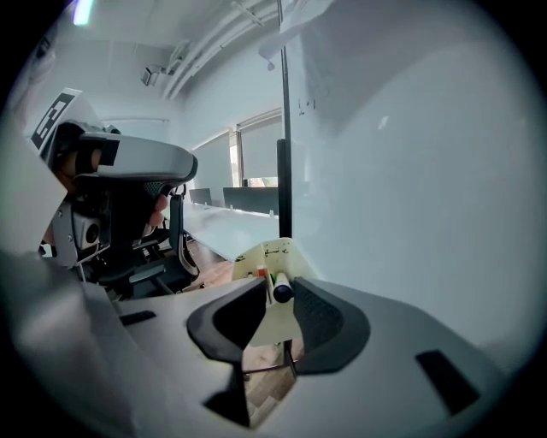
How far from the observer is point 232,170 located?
158.7cm

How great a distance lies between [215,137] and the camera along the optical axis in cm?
154.6

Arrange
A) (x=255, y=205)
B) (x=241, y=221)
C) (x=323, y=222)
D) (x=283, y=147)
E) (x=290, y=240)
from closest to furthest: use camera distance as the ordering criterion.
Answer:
(x=323, y=222)
(x=283, y=147)
(x=290, y=240)
(x=241, y=221)
(x=255, y=205)

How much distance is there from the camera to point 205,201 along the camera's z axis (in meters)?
1.716

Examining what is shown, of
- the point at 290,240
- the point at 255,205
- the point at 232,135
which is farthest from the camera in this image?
the point at 232,135

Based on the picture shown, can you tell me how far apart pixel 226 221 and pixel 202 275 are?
0.889m

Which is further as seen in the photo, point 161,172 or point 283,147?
point 283,147

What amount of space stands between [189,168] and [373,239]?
143mm

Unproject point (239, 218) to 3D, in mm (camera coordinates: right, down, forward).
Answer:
(-325, 31, 1106)

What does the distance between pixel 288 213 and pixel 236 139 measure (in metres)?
1.590

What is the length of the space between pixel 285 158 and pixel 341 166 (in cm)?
13.5

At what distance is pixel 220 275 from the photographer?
138.5cm

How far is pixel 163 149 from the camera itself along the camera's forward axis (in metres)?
0.074

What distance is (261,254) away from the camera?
0.217 metres

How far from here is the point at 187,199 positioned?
7.031 feet

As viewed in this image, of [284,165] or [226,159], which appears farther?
[226,159]

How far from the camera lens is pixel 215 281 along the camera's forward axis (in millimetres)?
1289

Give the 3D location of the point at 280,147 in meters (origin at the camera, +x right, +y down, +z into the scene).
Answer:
(0.007, -0.113, 0.202)

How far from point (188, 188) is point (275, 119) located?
2029 millimetres

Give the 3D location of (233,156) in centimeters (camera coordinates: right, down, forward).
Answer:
(-54.6, -73.7, 151.4)

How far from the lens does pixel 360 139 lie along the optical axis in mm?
65

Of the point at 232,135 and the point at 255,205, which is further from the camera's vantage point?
the point at 232,135

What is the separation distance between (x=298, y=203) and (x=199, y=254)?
2.086 m
